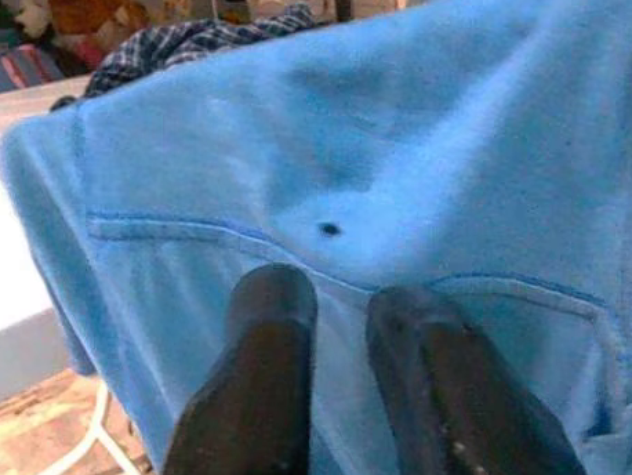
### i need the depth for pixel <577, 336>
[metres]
about 0.10 m

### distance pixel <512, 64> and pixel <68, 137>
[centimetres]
about 12 cm

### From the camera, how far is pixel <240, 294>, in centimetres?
about 9 cm

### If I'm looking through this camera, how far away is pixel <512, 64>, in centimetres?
about 10 cm

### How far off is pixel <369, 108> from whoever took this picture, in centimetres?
about 12 cm

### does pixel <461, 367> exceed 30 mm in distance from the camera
yes

